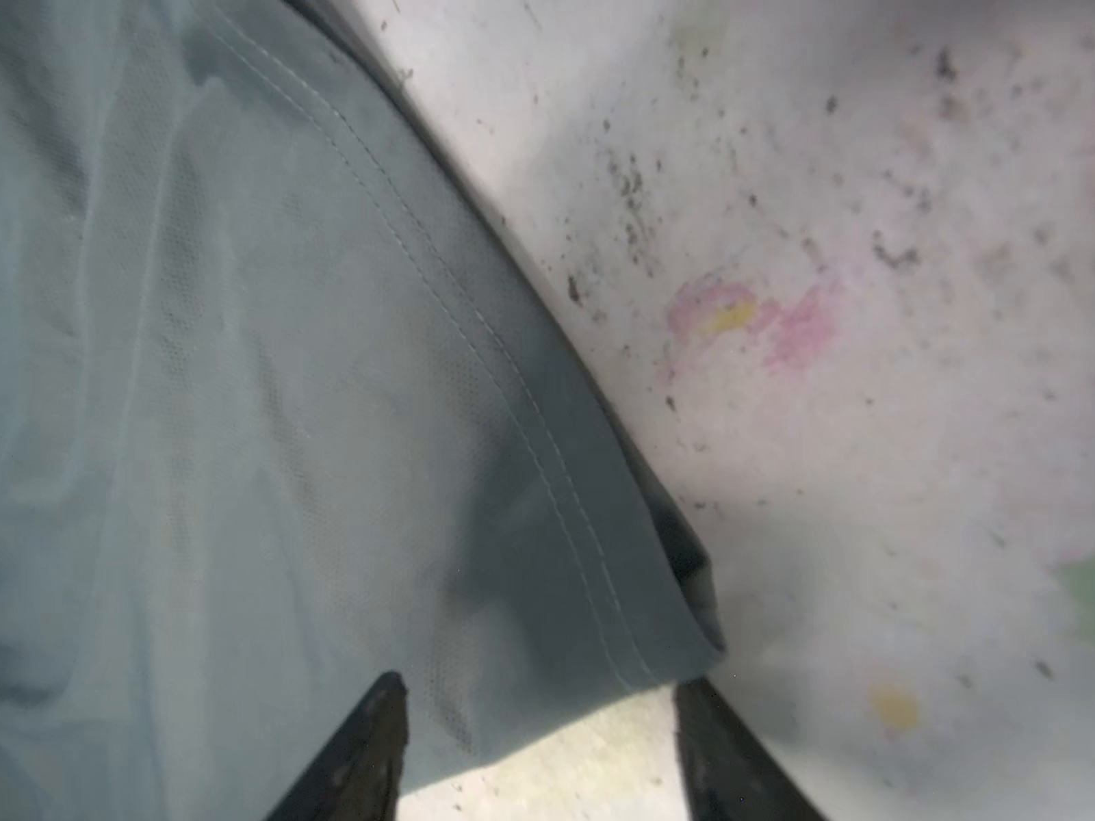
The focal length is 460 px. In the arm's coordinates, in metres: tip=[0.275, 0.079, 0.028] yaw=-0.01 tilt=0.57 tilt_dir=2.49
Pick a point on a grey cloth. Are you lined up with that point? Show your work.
Grey cloth: at (255, 463)
Where the gripper would land: (551, 652)
Offset right in the image ≈ -0.087 m
Offset up in the image ≈ 0.034 m
Image right, in the arm's axes = (cos(yaw), sin(yaw)) = (cos(-0.01), sin(-0.01)) = (1.000, -0.010)
Image up, in the arm's axes = (-sin(yaw), cos(yaw)) = (0.010, 1.000)
Move = offset right × image right + offset up × image up = -0.087 × (1.000, -0.010) + 0.034 × (0.010, 1.000) = (-0.087, 0.035) m
Target = tip + move = (0.275, 0.079) + (-0.087, 0.035) = (0.188, 0.114) m
Length of the move = √((-0.087)² + 0.035²) = 0.094 m
Lined up (within 0.02 m)? 0.094 ≥ 0.02, so no
